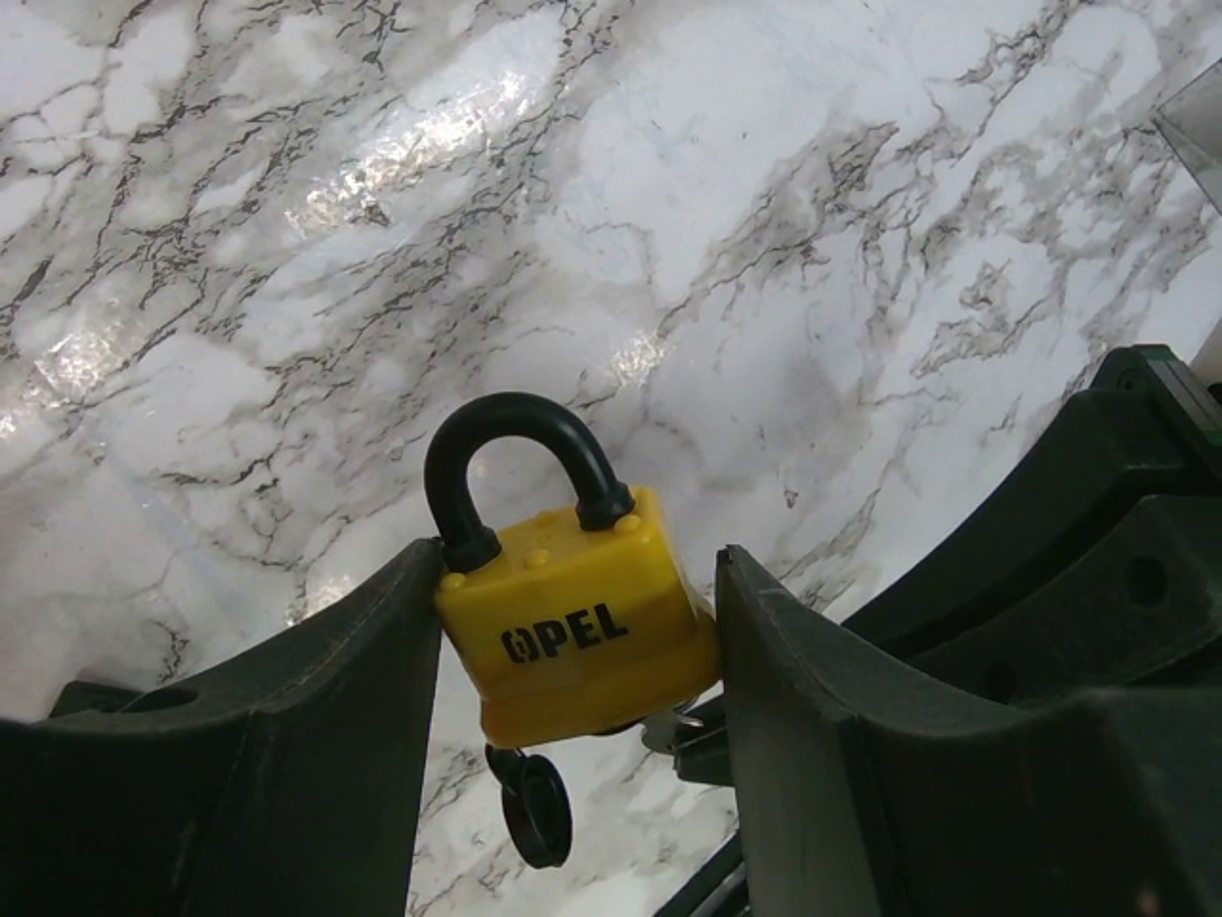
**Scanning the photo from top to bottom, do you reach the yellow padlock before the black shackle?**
no

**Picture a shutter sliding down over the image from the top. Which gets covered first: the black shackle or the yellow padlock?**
the black shackle

